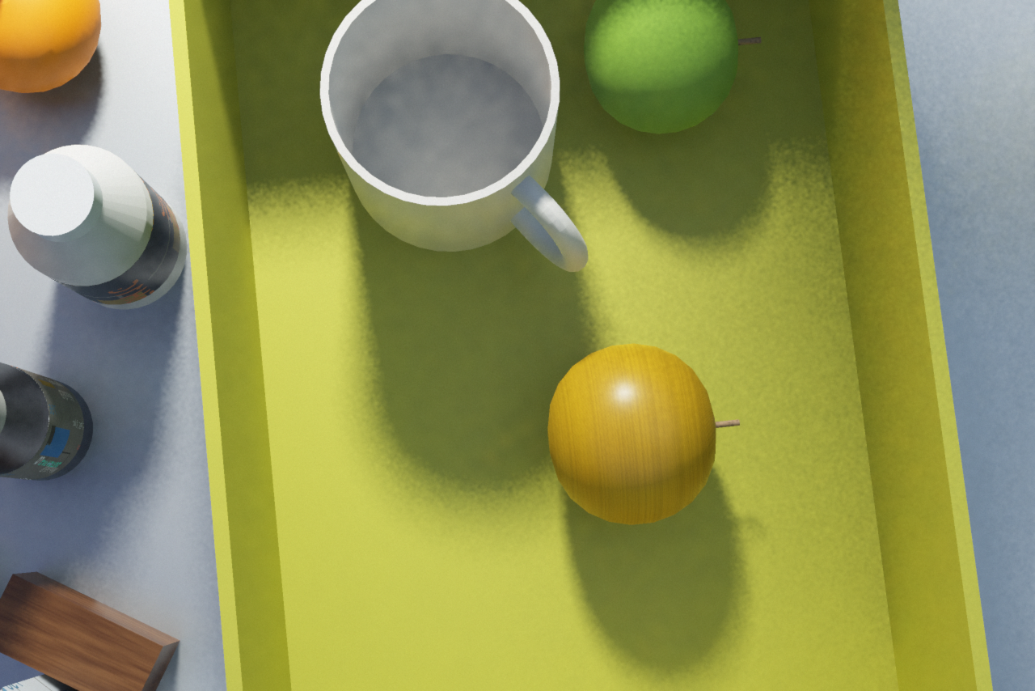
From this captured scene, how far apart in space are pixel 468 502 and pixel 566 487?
2.31 inches

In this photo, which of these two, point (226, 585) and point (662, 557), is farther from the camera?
point (662, 557)

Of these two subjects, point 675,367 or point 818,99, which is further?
point 818,99

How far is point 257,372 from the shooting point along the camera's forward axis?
66.1cm

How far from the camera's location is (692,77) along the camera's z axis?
632 millimetres

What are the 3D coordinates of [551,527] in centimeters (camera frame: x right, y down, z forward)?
(1.4, 7.6, 67.1)

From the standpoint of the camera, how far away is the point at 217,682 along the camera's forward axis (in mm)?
666

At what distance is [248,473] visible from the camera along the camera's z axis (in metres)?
0.610

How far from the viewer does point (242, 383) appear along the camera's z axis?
61.8cm

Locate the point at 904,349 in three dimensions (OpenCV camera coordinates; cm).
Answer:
(14.4, 0.1, 59.8)

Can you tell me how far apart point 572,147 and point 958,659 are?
265 millimetres

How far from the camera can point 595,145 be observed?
2.263 feet

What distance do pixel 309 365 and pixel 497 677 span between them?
0.152 m

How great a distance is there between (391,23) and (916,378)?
9.55 inches

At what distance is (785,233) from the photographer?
2.251 feet

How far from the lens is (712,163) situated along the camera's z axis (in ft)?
2.261

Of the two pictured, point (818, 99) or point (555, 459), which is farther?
point (818, 99)

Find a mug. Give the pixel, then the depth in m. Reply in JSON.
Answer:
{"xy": [449, 123], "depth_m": 0.686}
